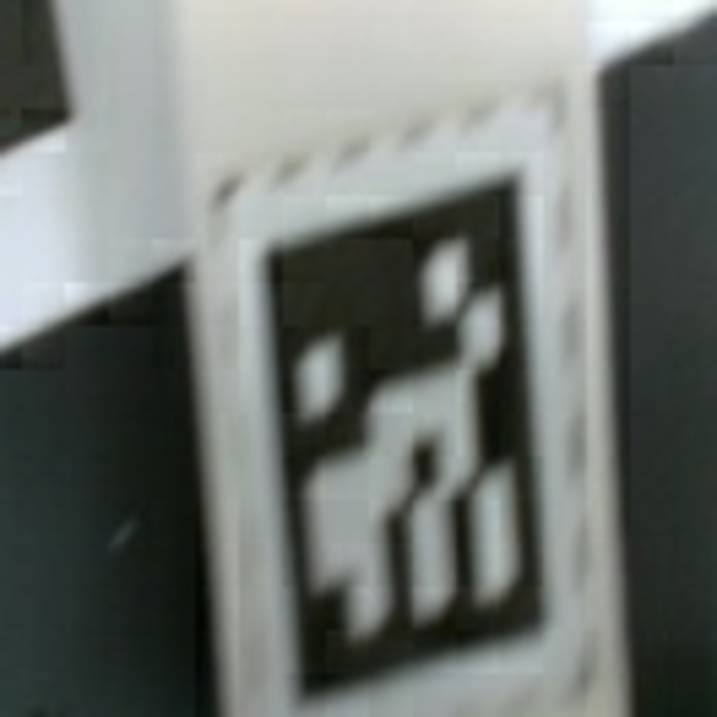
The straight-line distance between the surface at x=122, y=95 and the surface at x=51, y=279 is 14 mm.
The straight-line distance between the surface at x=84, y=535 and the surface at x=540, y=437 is 55 mm.
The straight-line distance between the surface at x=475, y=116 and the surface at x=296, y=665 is 28 mm.
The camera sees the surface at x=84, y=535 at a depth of 97 mm.
